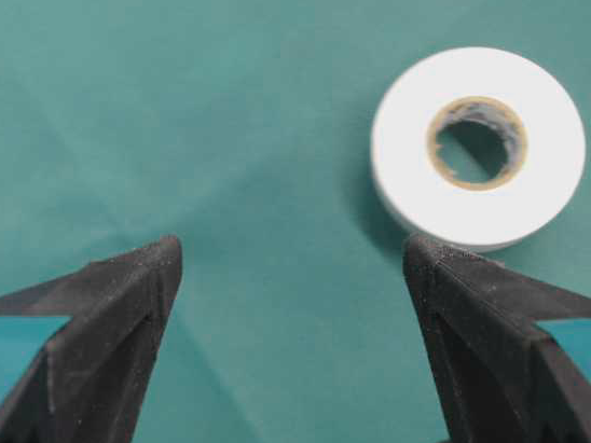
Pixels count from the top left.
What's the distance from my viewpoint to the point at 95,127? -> 286 mm.
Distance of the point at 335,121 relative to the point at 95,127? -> 101 mm.
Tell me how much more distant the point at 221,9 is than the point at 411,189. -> 43 mm.
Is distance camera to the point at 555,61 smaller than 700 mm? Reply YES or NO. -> YES.
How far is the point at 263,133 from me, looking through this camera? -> 282 mm.
